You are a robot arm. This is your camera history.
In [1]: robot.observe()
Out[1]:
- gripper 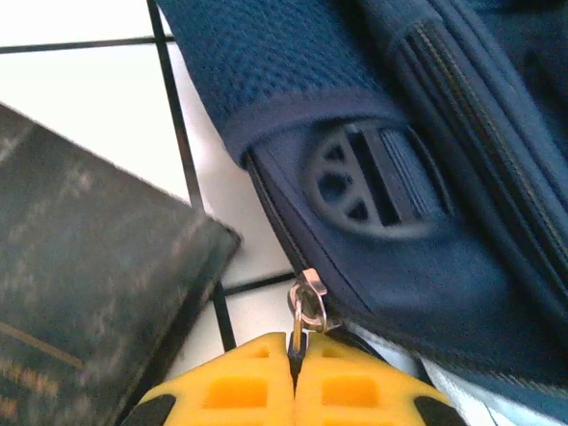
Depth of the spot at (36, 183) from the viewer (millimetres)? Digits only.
107
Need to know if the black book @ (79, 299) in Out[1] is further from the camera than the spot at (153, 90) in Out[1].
Nope.
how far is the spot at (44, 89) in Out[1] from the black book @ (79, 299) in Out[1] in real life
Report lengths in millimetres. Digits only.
77
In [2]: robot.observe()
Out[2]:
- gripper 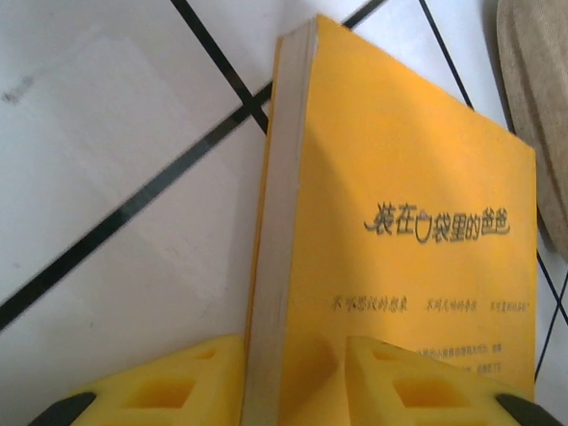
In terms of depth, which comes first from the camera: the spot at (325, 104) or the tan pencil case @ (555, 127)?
spot at (325, 104)
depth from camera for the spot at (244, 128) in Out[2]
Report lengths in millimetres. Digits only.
102
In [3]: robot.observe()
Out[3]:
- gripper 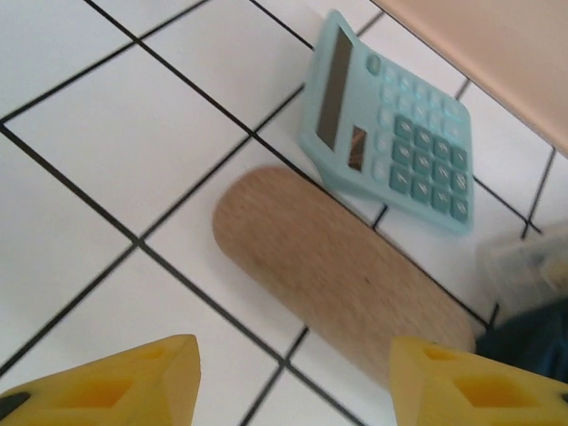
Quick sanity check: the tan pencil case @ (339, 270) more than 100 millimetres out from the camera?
Yep.
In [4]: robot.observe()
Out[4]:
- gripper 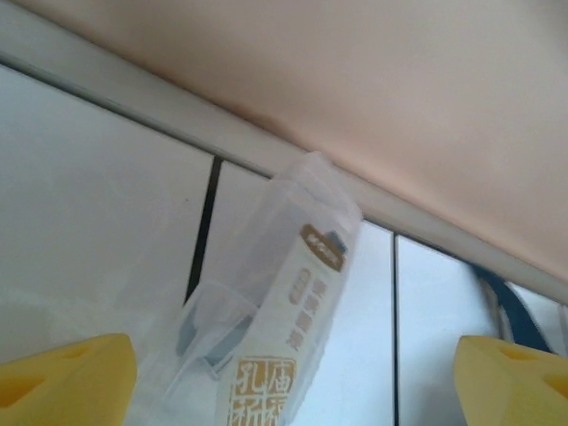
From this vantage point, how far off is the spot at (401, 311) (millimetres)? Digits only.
179
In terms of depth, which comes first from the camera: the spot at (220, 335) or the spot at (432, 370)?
spot at (220, 335)
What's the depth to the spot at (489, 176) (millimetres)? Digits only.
199
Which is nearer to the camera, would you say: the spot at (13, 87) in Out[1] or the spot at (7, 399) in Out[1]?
spot at (7, 399) in Out[1]
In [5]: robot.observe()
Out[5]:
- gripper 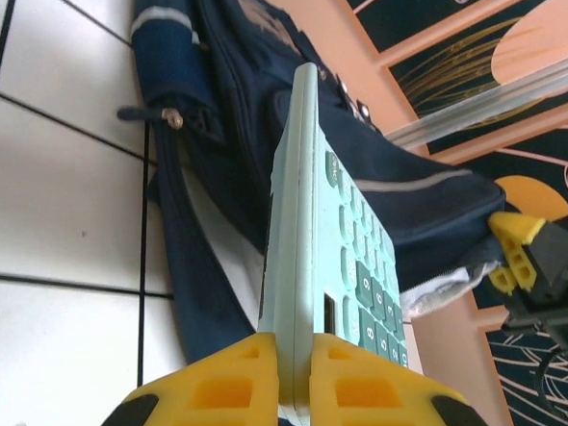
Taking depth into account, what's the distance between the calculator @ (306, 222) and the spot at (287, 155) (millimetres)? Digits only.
27
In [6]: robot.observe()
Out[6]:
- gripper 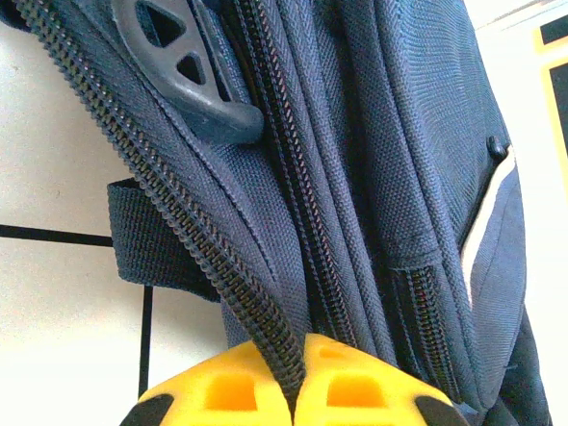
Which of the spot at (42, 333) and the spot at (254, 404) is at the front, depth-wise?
spot at (254, 404)
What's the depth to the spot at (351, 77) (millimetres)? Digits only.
99
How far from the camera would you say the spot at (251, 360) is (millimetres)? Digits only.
77
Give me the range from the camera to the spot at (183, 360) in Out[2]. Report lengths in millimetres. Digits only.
78
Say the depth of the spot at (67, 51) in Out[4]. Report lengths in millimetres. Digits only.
119
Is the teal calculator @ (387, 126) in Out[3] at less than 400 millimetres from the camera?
Yep.
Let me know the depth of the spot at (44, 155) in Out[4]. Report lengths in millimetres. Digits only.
107
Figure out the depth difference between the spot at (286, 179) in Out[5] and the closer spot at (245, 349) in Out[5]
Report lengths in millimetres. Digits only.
31
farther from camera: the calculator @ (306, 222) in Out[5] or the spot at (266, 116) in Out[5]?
spot at (266, 116) in Out[5]
